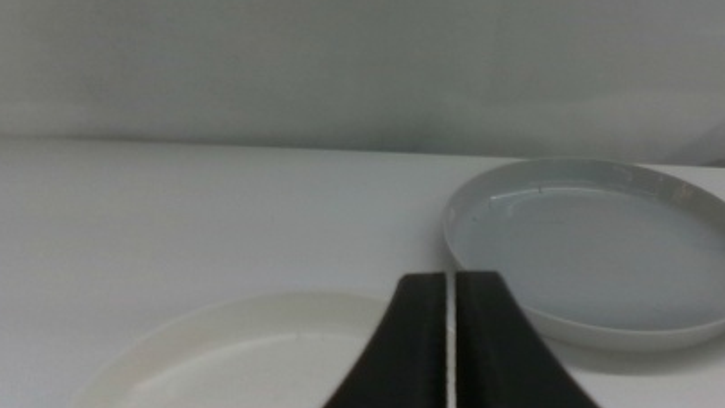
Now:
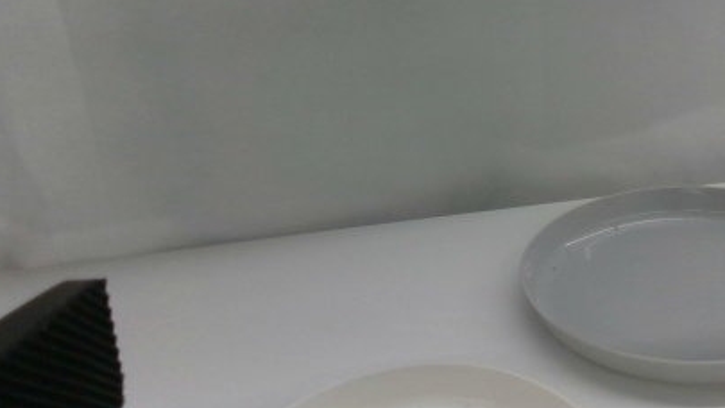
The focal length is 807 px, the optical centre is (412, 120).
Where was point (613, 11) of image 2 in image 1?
out of view
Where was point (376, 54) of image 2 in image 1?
out of view
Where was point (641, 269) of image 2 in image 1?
[560, 233]
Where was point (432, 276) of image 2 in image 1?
[352, 208]
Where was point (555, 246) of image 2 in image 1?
[480, 198]
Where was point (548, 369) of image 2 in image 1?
hidden
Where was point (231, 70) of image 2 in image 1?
out of view
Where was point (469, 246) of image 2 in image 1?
[394, 185]
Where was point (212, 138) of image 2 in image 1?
[147, 31]
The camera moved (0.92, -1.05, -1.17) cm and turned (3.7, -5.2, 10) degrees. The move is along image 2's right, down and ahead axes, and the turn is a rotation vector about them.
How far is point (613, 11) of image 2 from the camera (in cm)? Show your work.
Match in image 1: out of view, so can't triangulate
Depth ≈ 59.5 cm
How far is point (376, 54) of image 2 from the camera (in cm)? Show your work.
Match in image 1: out of view, so can't triangulate
Depth ≈ 59.5 cm
